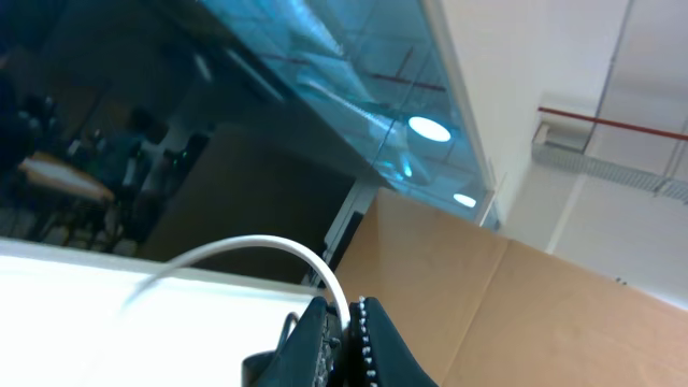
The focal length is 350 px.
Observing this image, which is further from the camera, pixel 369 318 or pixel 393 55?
pixel 393 55

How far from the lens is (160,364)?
2.233ft

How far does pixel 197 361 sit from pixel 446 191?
2.159 meters

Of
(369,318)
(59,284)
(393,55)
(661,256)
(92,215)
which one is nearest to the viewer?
(369,318)

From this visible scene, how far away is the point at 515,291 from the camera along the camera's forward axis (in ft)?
2.805

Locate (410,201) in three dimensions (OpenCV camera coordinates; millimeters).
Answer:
(191, 23, 1053)

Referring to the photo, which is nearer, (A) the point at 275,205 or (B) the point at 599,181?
(A) the point at 275,205

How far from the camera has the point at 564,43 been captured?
206.8 centimetres

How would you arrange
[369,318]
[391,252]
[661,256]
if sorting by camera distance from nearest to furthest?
[369,318], [391,252], [661,256]

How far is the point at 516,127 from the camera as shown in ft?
7.361

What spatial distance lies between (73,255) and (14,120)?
0.718 ft

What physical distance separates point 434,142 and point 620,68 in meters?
1.301

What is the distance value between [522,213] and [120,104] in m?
3.185

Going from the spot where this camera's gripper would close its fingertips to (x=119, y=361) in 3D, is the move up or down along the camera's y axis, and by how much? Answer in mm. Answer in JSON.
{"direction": "down", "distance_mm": 262}

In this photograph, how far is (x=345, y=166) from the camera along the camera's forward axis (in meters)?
1.132

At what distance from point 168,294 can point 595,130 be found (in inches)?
126.07

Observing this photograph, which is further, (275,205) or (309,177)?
(309,177)

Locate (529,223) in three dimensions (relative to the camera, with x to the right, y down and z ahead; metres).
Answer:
(1.605, 0.257, 3.053)

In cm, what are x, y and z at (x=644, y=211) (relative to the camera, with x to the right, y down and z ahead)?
(233.2, 13.6, 270.5)

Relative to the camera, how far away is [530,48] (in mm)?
1843

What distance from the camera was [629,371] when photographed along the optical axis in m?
0.719

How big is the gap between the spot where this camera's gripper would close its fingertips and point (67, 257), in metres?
0.574

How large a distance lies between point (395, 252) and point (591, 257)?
100.84 inches

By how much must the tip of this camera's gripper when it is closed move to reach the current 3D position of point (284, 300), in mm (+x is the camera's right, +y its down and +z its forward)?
(-167, 254, 845)

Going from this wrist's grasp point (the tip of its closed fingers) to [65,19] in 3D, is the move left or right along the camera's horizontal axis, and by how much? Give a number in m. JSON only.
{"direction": "left", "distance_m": 0.423}

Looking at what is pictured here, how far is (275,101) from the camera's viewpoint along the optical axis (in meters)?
0.873

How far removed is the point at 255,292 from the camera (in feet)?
2.750
